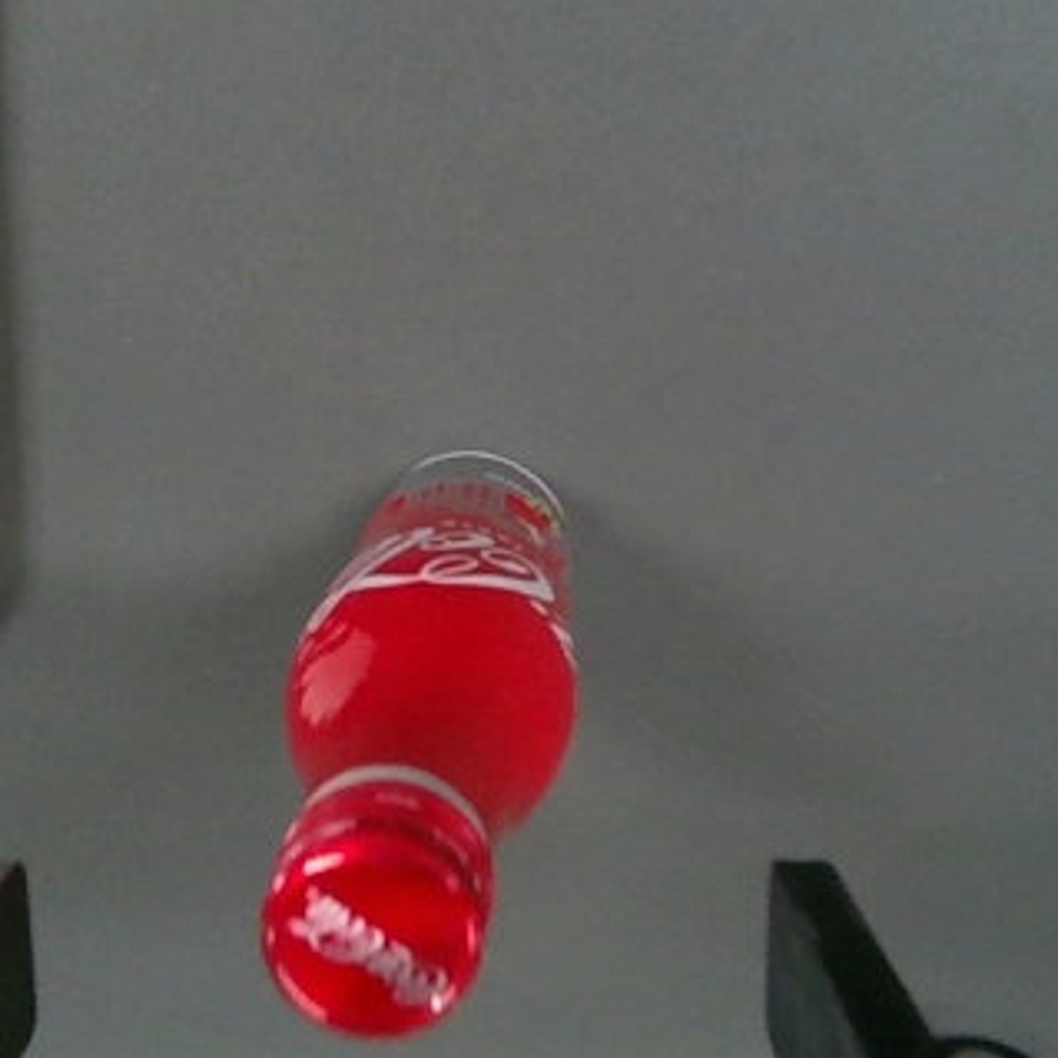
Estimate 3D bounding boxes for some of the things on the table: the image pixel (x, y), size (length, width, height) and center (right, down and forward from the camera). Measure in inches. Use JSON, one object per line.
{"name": "red soda bottle", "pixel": [432, 688], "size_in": [1.9, 1.5, 7.2], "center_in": [-0.6, 0.8, 9.6]}

